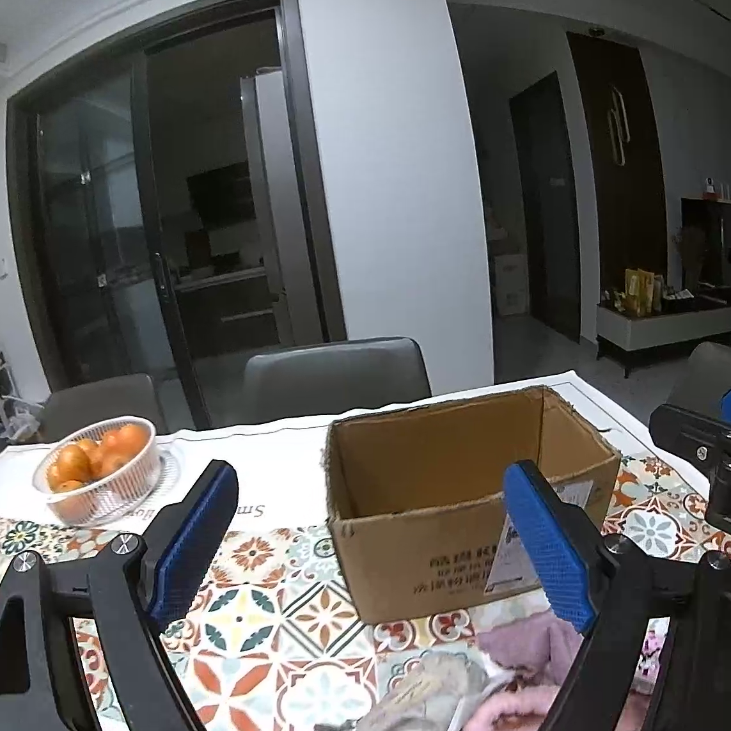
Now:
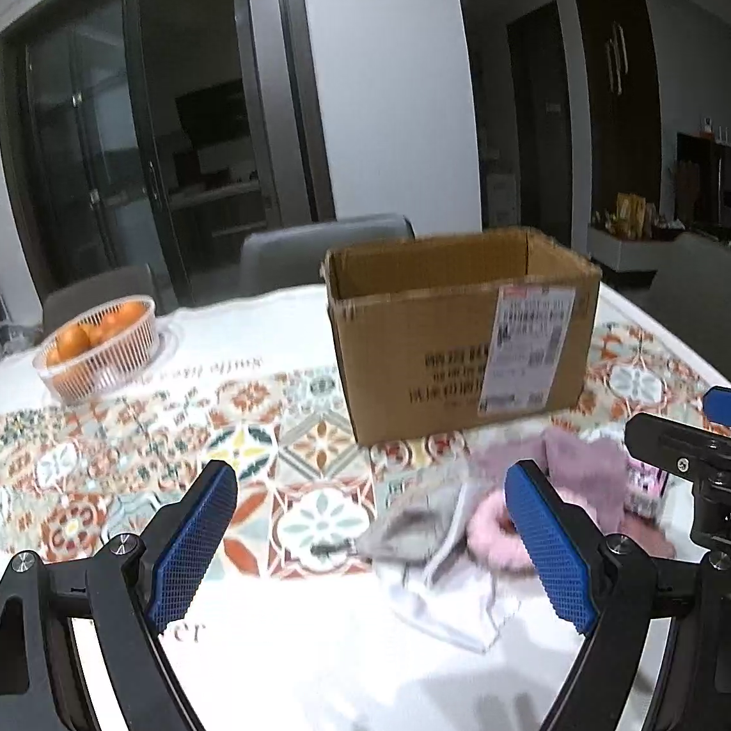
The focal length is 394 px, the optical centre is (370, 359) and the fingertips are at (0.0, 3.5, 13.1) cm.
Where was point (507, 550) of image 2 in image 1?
out of view
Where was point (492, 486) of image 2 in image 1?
[490, 692]
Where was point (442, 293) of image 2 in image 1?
[448, 509]
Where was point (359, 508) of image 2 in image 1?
[361, 689]
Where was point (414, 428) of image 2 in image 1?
[419, 611]
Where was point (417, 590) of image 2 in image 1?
out of view
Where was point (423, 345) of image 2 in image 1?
[427, 551]
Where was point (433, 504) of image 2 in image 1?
[431, 714]
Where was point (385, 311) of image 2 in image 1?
[387, 528]
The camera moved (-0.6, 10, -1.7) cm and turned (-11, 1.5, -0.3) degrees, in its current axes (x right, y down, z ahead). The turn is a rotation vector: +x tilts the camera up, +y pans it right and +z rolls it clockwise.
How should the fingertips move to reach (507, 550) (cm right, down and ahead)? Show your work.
Match in image 1: out of view, so can't triangulate
Depth ≈ 20.7 cm
Right of the camera ≈ 8.2 cm
Down from the camera ≈ 11.5 cm
From the fingertips = (right, down, depth) - fingertips = (8.2, 11.5, 20.7) - (0.0, 3.5, 13.1) = (8.2, 8.0, 7.6) cm
Between the fingers? no
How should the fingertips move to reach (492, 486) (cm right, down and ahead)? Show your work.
Match in image 1: (490, 692)
Lens distortion: too large to triangulate
Depth ≈ 23.4 cm
Right of the camera ≈ 7.7 cm
Down from the camera ≈ 8.1 cm
From the fingertips = (right, down, depth) - fingertips = (7.7, 8.1, 23.4) - (0.0, 3.5, 13.1) = (7.7, 4.6, 10.3) cm
Between the fingers? no
